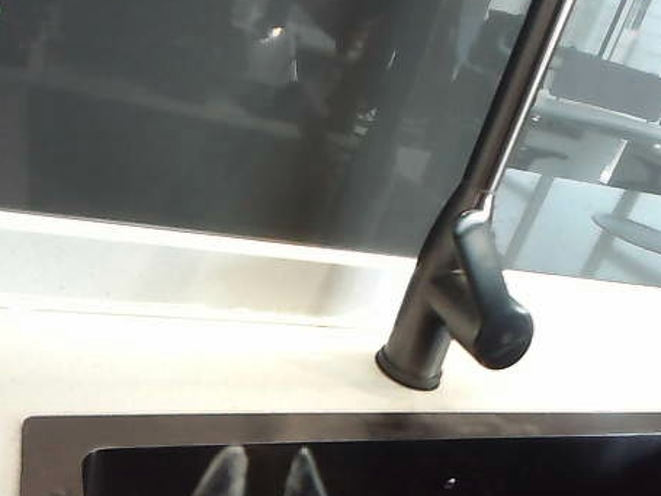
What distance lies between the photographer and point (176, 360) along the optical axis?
404mm

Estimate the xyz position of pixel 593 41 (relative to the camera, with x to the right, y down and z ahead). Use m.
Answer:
(0.204, -0.160, 0.506)

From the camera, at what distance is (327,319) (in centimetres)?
49.3

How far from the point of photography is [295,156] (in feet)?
1.503

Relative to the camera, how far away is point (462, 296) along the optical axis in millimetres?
399

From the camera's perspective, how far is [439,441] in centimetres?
40.5

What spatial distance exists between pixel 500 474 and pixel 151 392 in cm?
22.9

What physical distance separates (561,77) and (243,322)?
307mm

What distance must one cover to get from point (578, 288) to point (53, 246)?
444 mm

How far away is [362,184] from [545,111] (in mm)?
162

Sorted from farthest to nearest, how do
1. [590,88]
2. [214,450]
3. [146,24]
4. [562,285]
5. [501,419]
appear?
[562,285] → [590,88] → [501,419] → [146,24] → [214,450]

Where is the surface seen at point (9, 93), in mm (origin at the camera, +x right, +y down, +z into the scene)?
(-185, -89, 379)

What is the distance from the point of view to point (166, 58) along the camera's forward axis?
0.400 m

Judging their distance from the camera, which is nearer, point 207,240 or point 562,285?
point 207,240

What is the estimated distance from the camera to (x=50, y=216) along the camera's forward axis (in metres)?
0.418

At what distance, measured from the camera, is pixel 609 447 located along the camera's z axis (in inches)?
18.52

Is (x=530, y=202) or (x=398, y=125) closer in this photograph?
(x=398, y=125)

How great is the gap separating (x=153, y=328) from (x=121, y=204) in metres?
0.083

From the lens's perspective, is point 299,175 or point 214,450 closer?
point 214,450

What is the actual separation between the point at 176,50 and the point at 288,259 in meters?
0.158

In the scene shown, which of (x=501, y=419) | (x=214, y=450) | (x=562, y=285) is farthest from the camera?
(x=562, y=285)

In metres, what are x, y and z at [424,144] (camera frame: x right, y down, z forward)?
(0.071, -0.077, 0.489)

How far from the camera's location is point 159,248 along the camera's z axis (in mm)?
429
